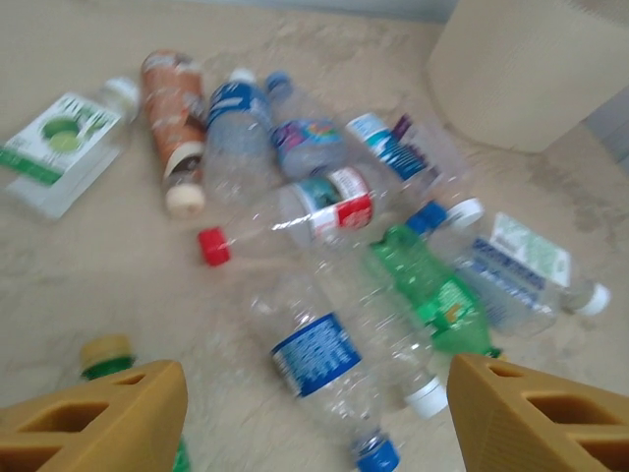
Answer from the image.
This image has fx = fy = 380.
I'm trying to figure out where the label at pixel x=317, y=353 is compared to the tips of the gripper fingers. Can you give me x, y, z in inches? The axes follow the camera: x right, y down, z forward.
(0.2, 2.0, 6.9)
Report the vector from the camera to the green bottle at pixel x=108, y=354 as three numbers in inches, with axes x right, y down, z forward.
(-5.2, 3.1, 9.7)
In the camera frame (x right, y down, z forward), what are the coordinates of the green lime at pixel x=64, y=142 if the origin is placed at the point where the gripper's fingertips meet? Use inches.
(-8.1, -4.3, 8.7)
